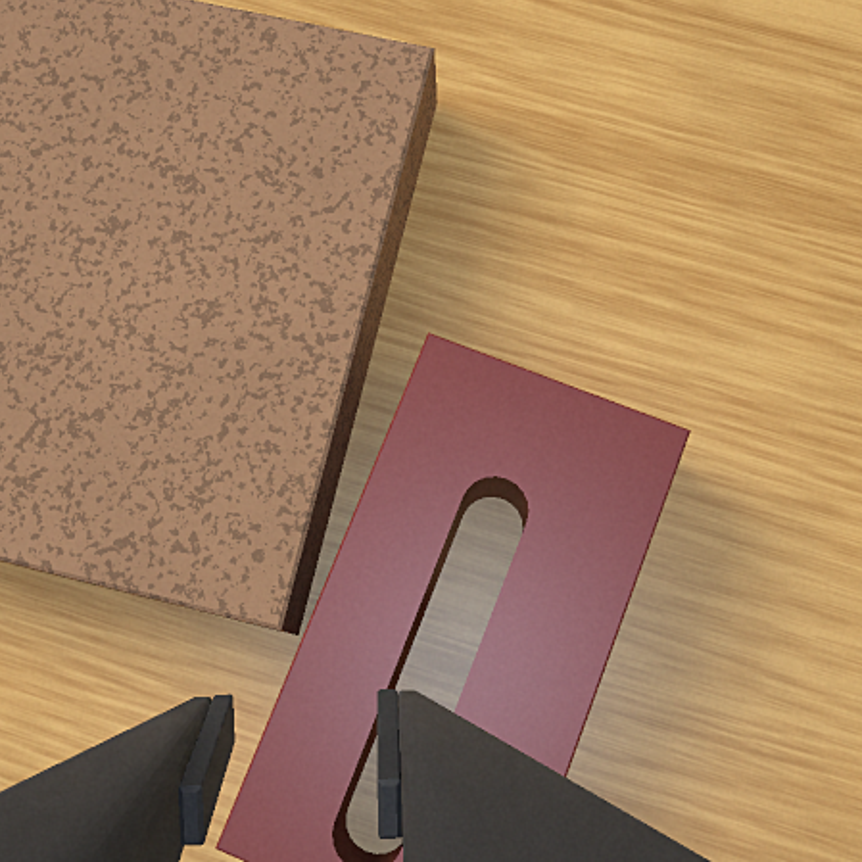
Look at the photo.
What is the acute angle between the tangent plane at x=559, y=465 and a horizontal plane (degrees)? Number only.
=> 0
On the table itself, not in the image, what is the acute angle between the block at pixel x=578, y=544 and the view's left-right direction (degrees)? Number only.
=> 68
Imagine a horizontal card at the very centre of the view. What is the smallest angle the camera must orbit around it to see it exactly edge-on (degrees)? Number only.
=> 78
